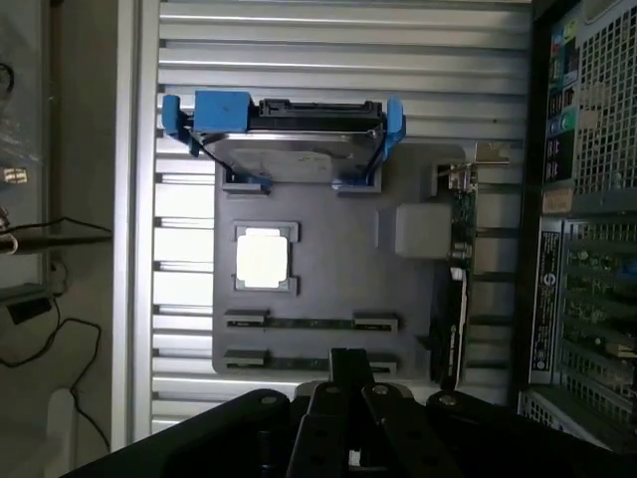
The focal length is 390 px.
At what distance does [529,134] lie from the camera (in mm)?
326

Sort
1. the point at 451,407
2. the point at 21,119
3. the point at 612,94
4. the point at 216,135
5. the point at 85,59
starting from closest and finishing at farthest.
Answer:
the point at 451,407, the point at 216,135, the point at 612,94, the point at 21,119, the point at 85,59

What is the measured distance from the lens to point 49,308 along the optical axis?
1.23 metres

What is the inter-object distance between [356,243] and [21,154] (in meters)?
1.14

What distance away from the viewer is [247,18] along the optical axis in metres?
0.35

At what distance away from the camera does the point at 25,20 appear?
1.07 metres

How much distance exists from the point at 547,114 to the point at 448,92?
0.08 meters

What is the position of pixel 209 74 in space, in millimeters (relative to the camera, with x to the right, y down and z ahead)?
(-97, -152, 350)

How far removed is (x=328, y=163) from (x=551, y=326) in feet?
0.78

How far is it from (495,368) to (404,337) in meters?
0.09

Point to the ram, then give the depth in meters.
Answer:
[290, 359], 0.345 meters

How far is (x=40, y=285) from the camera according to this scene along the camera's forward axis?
110.9cm

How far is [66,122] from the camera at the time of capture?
1.18m

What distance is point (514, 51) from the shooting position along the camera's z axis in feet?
1.12

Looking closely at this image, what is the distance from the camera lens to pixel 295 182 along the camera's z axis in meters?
0.34

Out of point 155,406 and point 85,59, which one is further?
point 85,59

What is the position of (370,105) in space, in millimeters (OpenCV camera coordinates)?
(26, -68, 191)

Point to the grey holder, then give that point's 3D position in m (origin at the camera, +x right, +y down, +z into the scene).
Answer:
(338,261), at (0.018, 0.015, 0.341)

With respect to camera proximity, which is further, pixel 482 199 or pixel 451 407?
pixel 482 199
